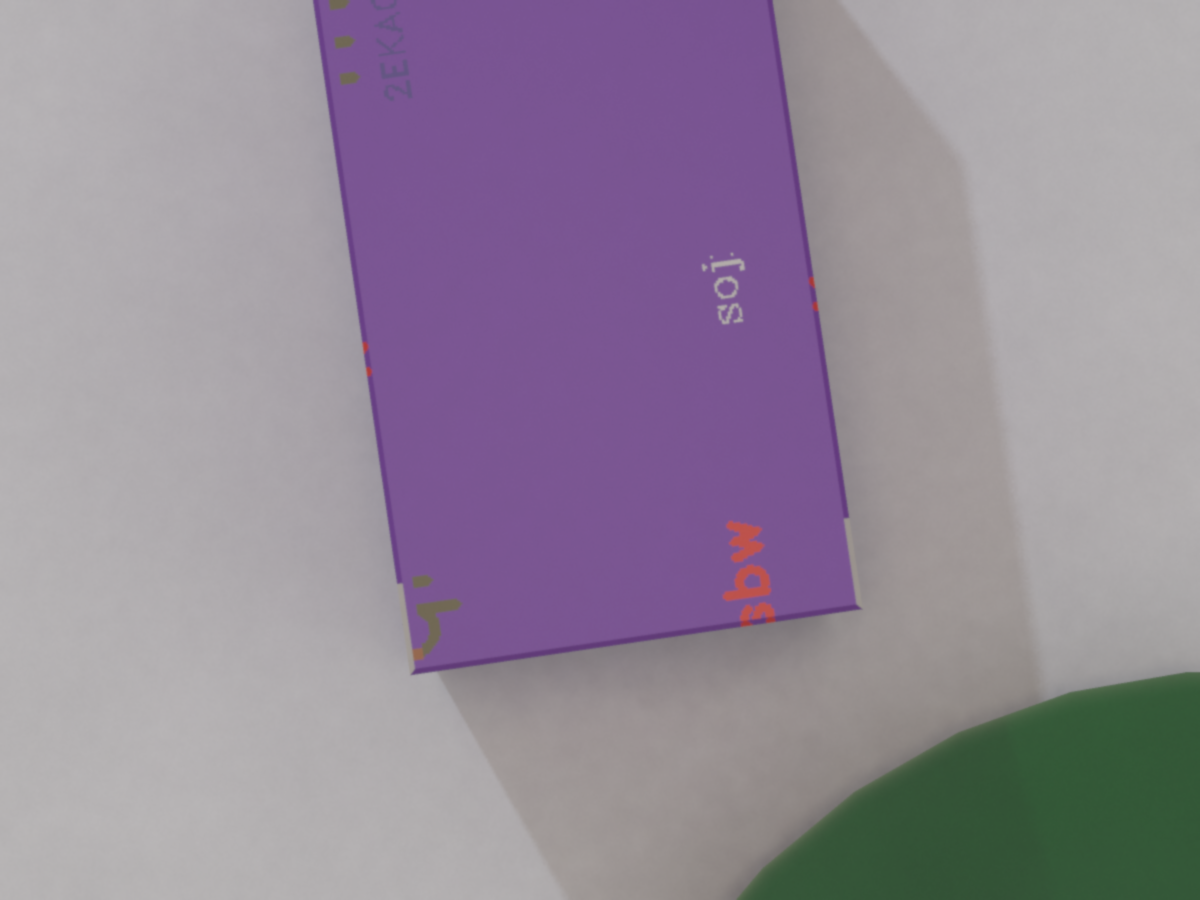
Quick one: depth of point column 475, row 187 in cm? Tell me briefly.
Maybe 57.8 cm.

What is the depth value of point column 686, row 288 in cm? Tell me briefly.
That's 57.8 cm.

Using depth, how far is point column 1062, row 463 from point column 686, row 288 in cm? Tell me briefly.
It's about 10.2 cm.

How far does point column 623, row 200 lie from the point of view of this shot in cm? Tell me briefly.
Roughly 57.8 cm.

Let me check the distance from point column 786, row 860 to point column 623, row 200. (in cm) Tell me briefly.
The distance is about 11.3 cm.

